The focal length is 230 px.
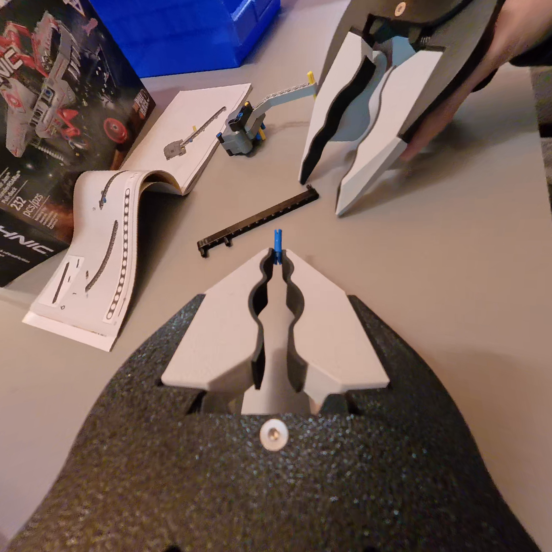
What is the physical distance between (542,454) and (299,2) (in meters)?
0.637

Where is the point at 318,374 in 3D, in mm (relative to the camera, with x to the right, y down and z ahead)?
(12, 28, 67)

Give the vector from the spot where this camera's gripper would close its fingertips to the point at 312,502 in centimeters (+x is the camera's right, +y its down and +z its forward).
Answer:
(0.7, 5.5, -11.1)

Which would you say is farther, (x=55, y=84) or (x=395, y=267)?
(x=55, y=84)

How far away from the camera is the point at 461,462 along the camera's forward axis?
0.049 meters

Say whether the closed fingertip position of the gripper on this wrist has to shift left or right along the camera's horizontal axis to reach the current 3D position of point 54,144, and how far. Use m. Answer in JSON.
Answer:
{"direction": "left", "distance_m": 0.232}

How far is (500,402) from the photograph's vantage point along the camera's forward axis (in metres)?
0.123

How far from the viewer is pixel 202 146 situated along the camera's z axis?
0.282m

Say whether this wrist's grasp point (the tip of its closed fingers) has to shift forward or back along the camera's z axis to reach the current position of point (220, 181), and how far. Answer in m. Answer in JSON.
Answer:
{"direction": "forward", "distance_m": 0.099}

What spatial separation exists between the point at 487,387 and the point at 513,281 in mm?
69

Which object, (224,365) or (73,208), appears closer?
(224,365)

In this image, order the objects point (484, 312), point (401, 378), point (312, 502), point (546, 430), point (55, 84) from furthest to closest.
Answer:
point (55, 84), point (484, 312), point (546, 430), point (401, 378), point (312, 502)

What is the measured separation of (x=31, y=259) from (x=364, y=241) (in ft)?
1.141

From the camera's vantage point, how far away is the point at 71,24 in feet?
0.821

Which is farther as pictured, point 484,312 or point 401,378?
point 484,312

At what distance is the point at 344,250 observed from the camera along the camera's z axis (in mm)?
182

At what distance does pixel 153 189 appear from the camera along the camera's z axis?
259 millimetres

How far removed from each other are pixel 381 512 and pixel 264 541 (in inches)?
0.80

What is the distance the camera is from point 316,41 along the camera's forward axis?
0.328 meters

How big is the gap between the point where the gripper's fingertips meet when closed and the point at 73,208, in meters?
0.263

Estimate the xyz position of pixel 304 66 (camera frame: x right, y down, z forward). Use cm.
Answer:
(3.8, -27.9, 30.8)

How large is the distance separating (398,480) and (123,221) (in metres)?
0.251

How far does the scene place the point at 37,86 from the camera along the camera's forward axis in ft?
0.744

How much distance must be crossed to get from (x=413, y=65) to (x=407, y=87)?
0.034 ft

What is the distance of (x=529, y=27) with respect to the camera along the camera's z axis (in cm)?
12.8

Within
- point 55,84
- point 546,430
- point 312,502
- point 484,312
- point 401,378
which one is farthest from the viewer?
point 55,84

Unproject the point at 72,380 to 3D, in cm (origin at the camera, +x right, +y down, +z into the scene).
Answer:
(-16.7, 8.6, 19.0)
